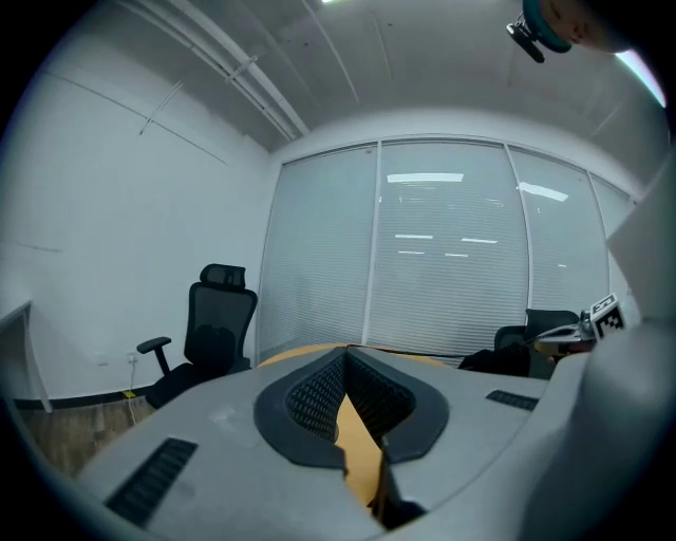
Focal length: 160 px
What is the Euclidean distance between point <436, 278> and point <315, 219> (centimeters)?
100 cm

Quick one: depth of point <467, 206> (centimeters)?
85 cm

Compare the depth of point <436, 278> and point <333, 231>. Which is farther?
point <333, 231>

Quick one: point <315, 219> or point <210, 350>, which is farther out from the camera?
point <315, 219>

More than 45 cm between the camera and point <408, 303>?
yes

